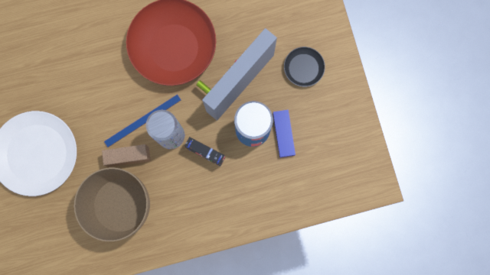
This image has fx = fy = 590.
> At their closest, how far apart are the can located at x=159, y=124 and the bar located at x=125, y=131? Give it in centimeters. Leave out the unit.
2.0
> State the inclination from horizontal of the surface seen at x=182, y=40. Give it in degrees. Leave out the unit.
0
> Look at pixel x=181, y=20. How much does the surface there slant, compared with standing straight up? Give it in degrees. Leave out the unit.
59
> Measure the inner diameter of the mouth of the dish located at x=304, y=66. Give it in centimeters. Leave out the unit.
7.6
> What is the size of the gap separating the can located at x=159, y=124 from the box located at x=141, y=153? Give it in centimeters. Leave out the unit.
2.0
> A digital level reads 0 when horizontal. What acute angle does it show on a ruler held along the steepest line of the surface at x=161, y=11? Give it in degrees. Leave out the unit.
44
